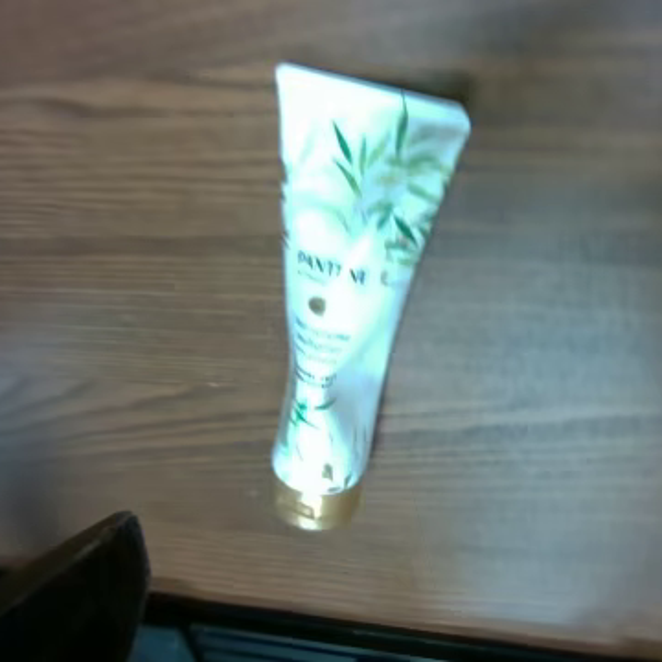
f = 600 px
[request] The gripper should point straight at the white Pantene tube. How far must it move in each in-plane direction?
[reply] You'd go 1.3 centimeters to the left and 4.6 centimeters up.
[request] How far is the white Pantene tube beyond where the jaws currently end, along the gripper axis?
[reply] 14.3 centimeters more.
